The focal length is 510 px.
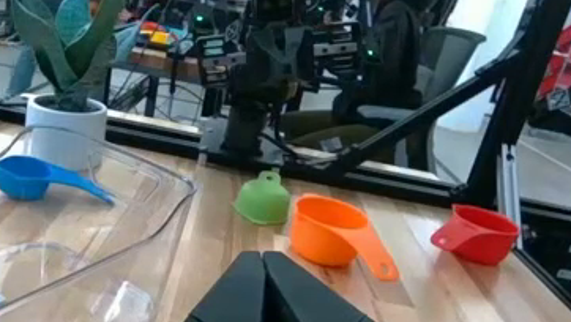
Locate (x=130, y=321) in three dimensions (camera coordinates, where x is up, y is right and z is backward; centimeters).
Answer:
(-12.2, -11.9, -37.4)

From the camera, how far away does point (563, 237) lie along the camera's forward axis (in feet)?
2.82

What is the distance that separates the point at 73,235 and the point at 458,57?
2.00 metres

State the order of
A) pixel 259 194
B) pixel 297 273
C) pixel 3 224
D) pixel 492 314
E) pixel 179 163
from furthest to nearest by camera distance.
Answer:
1. pixel 179 163
2. pixel 259 194
3. pixel 492 314
4. pixel 3 224
5. pixel 297 273

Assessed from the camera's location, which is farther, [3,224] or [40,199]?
[40,199]

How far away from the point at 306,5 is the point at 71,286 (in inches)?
16.26

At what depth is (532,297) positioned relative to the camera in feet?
1.90

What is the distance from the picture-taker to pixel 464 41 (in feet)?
7.31

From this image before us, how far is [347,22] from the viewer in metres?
0.60

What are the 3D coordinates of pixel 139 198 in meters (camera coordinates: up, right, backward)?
(-0.044, -0.174, -0.590)

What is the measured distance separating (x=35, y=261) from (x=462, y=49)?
2.09 metres

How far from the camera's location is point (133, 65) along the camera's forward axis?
69.58 inches

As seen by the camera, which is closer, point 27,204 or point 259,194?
point 27,204

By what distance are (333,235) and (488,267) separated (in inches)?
8.95

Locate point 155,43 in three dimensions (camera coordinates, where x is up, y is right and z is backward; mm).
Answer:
(442, -493, -1900)

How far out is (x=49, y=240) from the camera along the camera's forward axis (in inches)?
17.73

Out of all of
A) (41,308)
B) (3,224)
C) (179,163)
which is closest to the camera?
(41,308)

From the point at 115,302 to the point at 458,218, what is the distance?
1.357 feet

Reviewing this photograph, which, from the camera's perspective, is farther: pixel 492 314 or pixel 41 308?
pixel 492 314

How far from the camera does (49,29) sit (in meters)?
0.54

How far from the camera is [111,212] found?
537mm

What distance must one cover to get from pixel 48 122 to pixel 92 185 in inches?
4.22

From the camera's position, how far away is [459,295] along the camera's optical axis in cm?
54.4
